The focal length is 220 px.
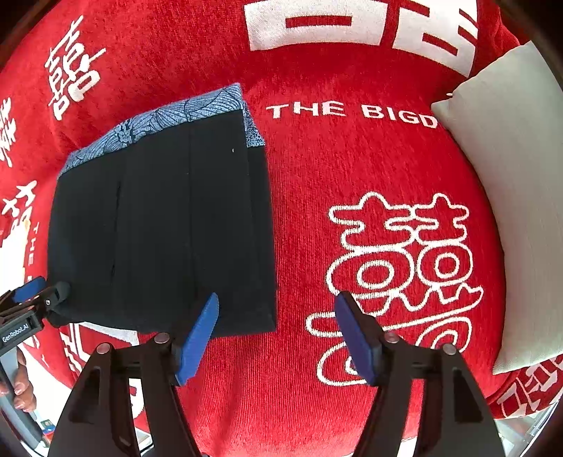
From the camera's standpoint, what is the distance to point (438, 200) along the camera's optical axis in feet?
0.580

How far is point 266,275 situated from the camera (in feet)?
0.416

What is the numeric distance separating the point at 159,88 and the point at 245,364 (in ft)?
1.107

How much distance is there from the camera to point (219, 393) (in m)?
0.153

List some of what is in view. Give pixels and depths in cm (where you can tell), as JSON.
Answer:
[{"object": "pale cushion", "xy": [513, 182]}, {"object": "pants", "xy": [162, 229], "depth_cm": 13.2}, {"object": "bare blanket", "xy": [316, 158], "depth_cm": 20.1}]

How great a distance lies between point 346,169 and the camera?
194 millimetres

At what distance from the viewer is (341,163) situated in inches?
7.72

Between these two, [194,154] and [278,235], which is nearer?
[194,154]

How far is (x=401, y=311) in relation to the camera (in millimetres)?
156

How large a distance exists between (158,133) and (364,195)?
18.9cm

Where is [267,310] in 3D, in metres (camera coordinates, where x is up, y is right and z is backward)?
(-0.042, -0.006, -0.122)

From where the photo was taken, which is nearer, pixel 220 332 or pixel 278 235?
pixel 220 332

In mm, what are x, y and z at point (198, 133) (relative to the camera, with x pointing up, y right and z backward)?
(79, -60, -142)

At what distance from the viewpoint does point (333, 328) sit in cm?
15.9

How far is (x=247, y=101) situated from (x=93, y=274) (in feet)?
0.824

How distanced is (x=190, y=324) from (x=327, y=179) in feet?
0.544

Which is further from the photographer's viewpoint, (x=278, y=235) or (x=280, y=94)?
(x=280, y=94)

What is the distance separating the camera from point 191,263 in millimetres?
127
